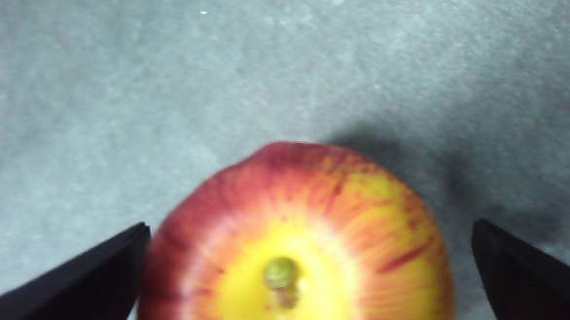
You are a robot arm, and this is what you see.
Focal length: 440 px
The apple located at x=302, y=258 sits 38 millimetres from the gripper's fingertips.
